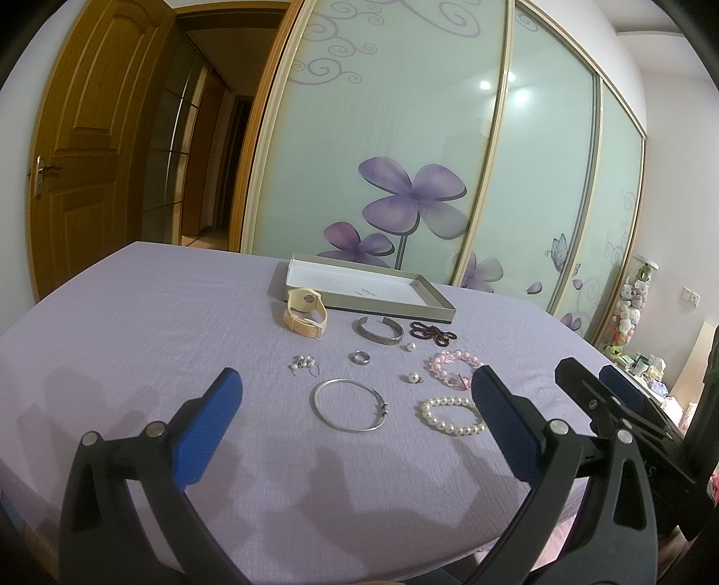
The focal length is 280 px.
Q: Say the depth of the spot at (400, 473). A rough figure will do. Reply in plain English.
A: About 18 centimetres.
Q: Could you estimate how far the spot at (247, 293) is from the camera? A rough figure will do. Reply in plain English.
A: Estimated at 41 centimetres.
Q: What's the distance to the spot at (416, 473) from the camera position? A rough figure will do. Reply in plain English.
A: Roughly 18 centimetres.
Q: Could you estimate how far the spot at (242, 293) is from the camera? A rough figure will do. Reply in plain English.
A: Its depth is about 40 centimetres.
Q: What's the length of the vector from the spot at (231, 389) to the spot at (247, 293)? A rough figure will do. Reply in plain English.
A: It's about 34 centimetres.
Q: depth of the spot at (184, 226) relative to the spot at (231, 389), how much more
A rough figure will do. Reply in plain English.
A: Something like 272 centimetres.
